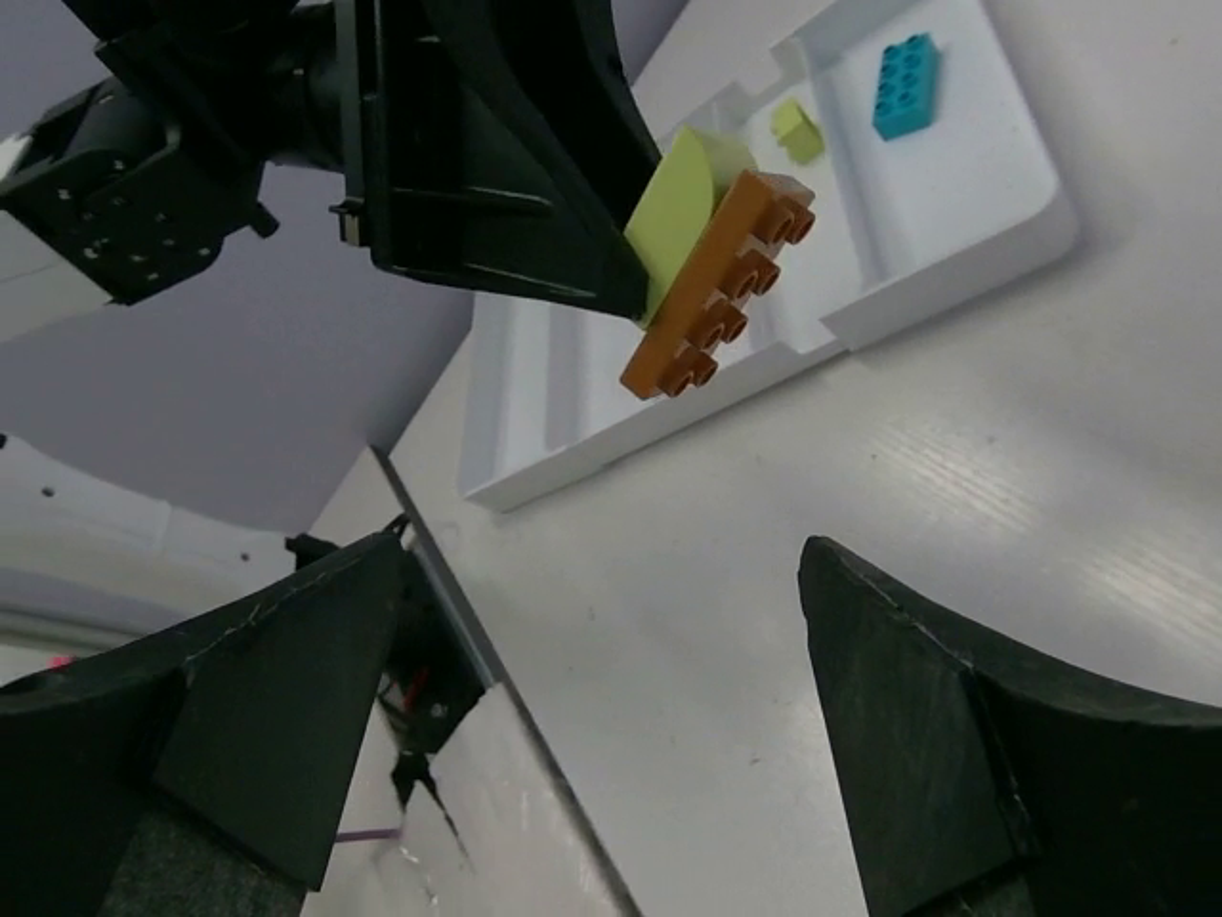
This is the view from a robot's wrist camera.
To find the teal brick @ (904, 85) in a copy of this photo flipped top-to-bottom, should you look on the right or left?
right
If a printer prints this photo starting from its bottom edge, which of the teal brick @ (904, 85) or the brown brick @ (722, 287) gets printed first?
the brown brick
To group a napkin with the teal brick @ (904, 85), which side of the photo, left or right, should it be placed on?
right
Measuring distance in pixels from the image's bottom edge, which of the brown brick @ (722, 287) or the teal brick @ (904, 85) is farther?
the teal brick
